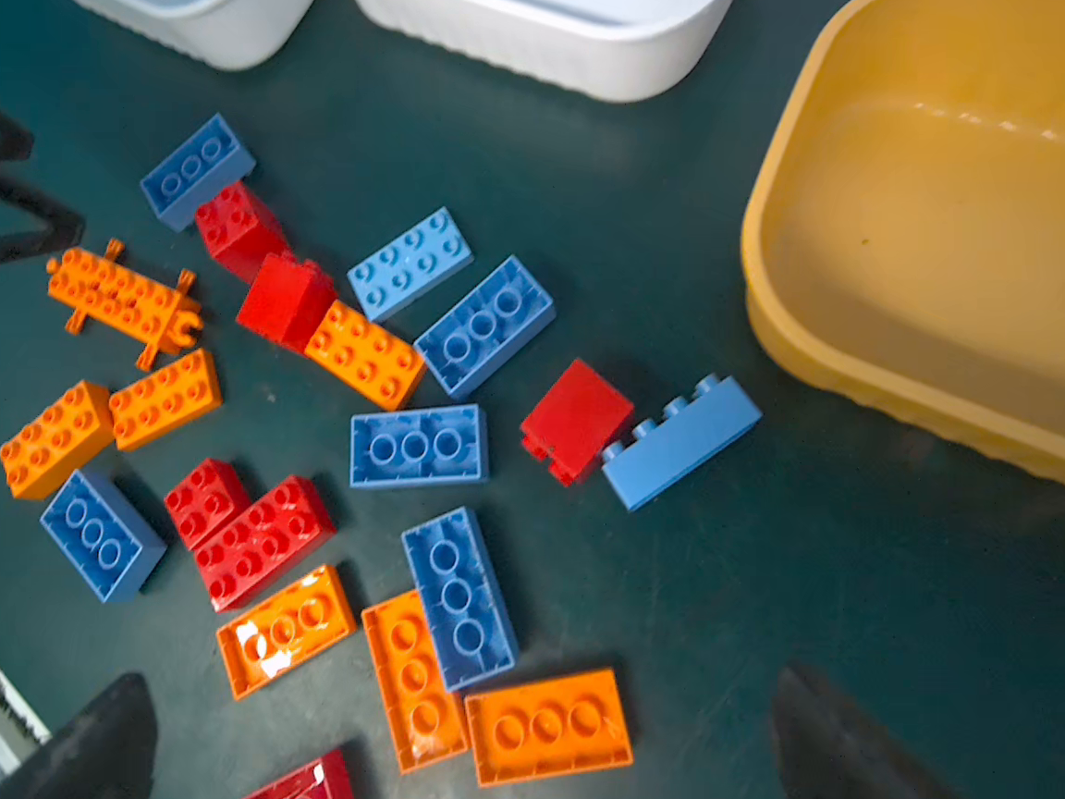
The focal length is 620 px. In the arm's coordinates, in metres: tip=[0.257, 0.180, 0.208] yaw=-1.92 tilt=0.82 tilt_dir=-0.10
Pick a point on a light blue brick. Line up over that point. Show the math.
Light blue brick: pixel (103, 535)
Spot straight below the gripper: (557, 642)
Offset right in the image ≈ -0.238 m
Offset up in the image ≈ 0.044 m
Image right, in the arm's axes = (cos(yaw), sin(yaw)) = (cos(-1.92), sin(-1.92)) = (-0.342, -0.940)
Image up, in the arm's axes = (-sin(yaw), cos(yaw)) = (0.940, -0.342)
Move = offset right · image right + offset up · image up = -0.238 · (-0.342, -0.940) + 0.044 · (0.940, -0.342) = (0.123, 0.209) m
Goal = tip + move = (0.257, 0.180) + (0.123, 0.209) = (0.380, 0.389) m
Distance to move = √(0.123² + 0.209²) = 0.243 m
Lined up before the move (within 0.02 m)? 0.243 ≥ 0.02, so no
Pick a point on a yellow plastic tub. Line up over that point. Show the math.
Yellow plastic tub: pixel (1039, 227)
Spot straight below the gripper: (557, 642)
Offset right in the image ≈ 0.216 m
Offset up in the image ≈ 0.162 m
Image right, in the arm's axes = (cos(yaw), sin(yaw)) = (cos(-1.92), sin(-1.92)) = (-0.342, -0.940)
Image up, in the arm's axes = (-sin(yaw), cos(yaw)) = (0.940, -0.342)
Move = offset right · image right + offset up · image up = 0.216 · (-0.342, -0.940) + 0.162 · (0.940, -0.342) = (0.078, -0.258) m
Goal = tip + move = (0.257, 0.180) + (0.078, -0.258) = (0.335, -0.078) m
Distance to move = √(0.078² + (-0.258)²) = 0.270 m
Lined up before the move (within 0.02 m)? 0.270 ≥ 0.02, so no
